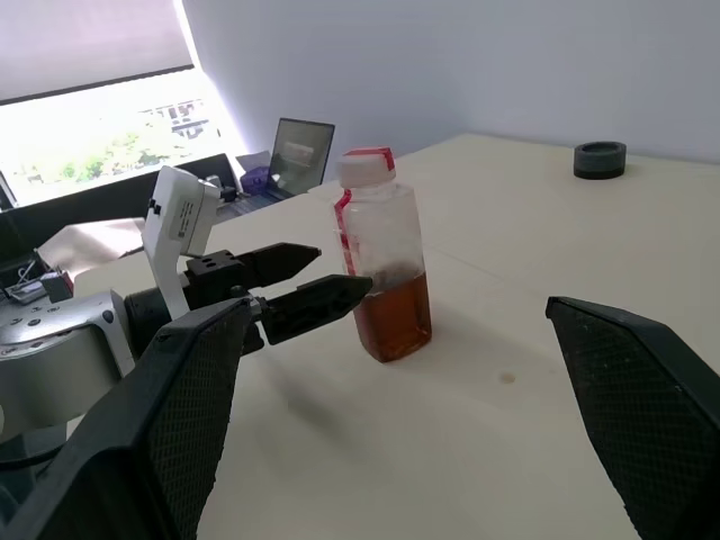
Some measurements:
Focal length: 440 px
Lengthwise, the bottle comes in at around 16.4 cm.
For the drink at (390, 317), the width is 6.0 cm.
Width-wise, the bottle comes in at 6.0 cm.
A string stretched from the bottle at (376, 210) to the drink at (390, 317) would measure 8.8 cm.
